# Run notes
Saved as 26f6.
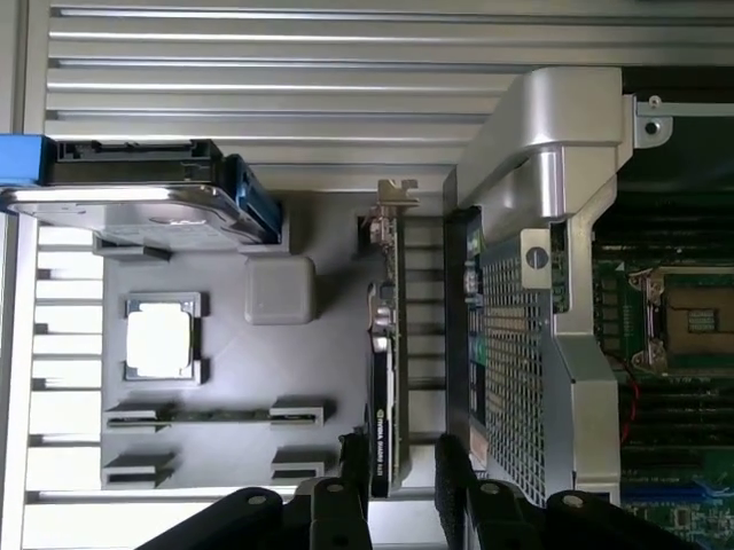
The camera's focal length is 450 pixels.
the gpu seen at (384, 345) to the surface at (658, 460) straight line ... 0.217 m.
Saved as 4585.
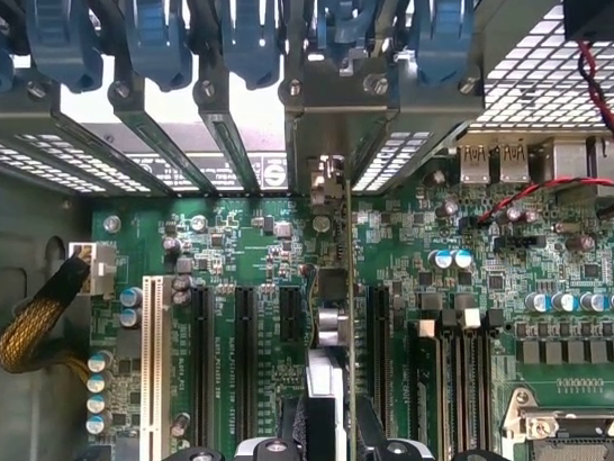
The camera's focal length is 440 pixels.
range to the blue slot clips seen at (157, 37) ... 0.090 m.
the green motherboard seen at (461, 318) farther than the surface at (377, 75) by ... 0.090 m.
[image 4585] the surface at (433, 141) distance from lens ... 0.130 m.
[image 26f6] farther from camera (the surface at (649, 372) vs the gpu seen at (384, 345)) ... The surface at (649, 372).
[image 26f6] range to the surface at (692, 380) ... 0.311 m.
